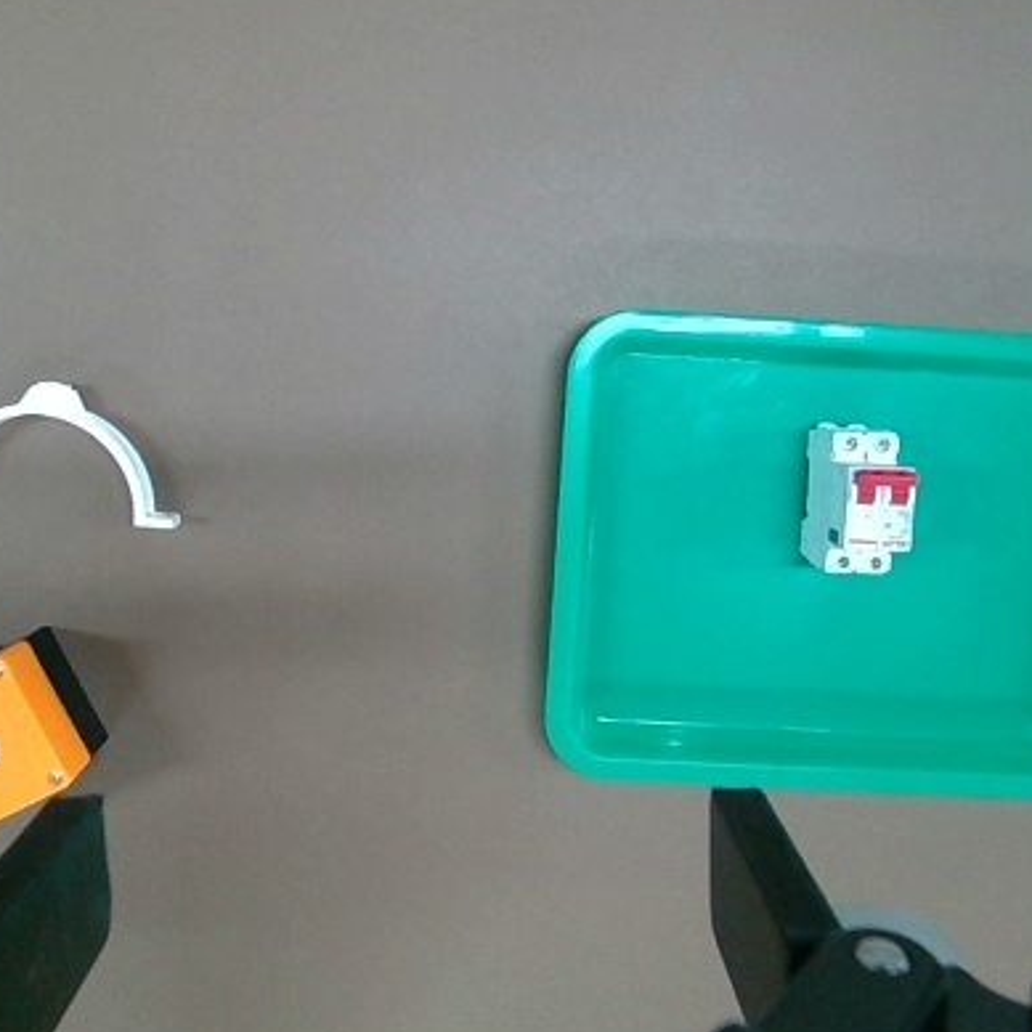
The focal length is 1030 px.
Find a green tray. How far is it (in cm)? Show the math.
Location: (714, 664)
Opposite edges: (840, 787), (868, 327)
Apparent size = sqrt((868 - 840)^2 + (787 - 327)^2) = 461 px
Real size: about 25.9 cm
Distance from the camera = focal length * real size / apparent size = 1030 * 25.9 / 461 = 57.9 cm
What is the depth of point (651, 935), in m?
0.61
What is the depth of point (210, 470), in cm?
58.0
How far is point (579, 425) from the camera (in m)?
0.56
